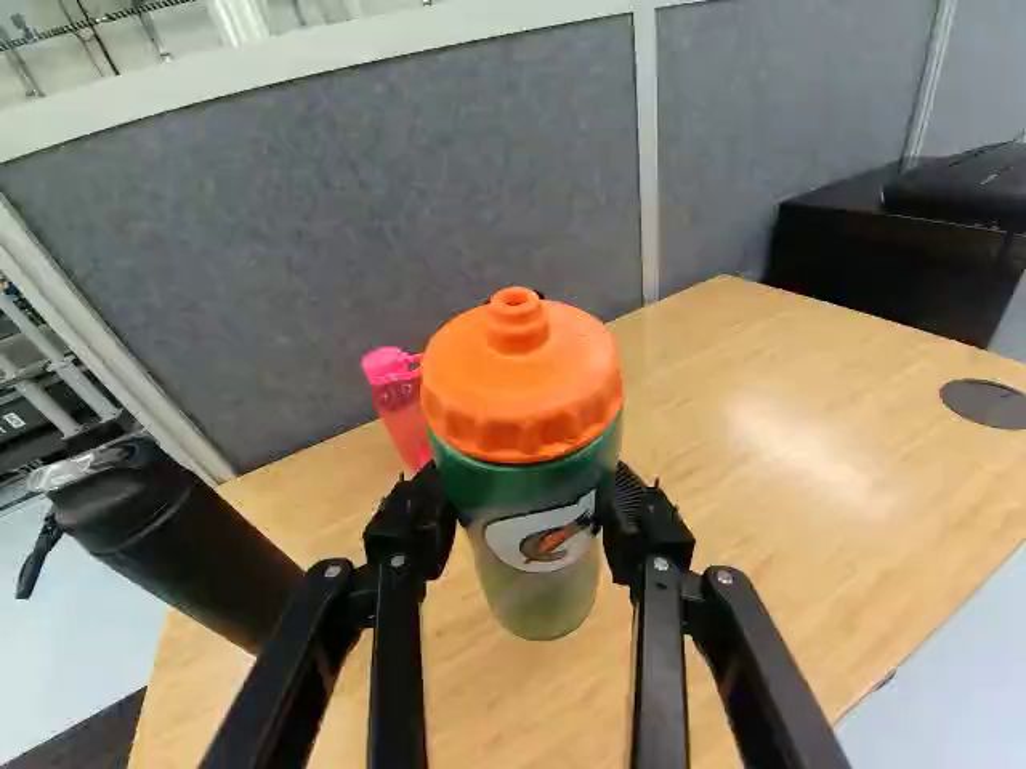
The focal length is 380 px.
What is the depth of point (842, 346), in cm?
56.1
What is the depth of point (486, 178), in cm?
57.8
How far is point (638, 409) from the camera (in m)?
0.541
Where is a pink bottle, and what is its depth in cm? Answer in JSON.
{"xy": [390, 369], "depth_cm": 44.6}
